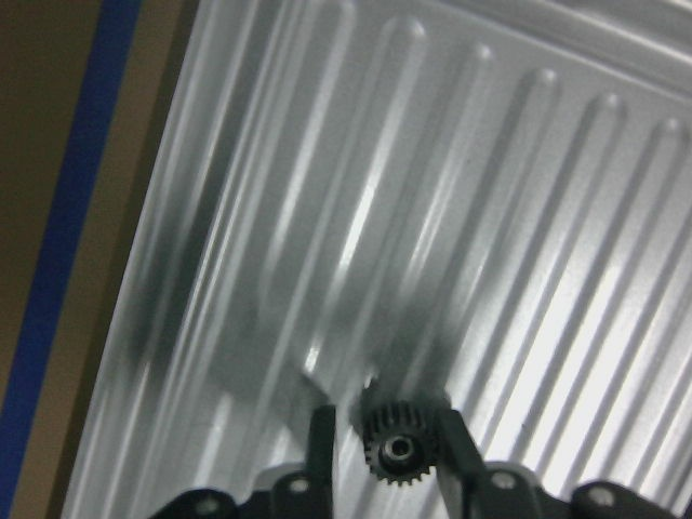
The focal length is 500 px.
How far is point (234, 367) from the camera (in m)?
0.15
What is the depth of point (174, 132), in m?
0.14
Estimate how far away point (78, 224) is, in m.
0.14
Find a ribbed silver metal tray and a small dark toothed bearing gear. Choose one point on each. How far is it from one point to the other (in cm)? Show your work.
Ribbed silver metal tray: at (416, 195), depth ~ 14.4 cm
Small dark toothed bearing gear: at (400, 442), depth ~ 14.6 cm
Difference across the image ~ 7.2 cm
Depth difference = 14.6 - 14.4 = 0.2 cm
Distance = sqrt(difference across the image**2 + depth difference**2) = sqrt(7.2**2 + 0.2**2) = 7.2 cm
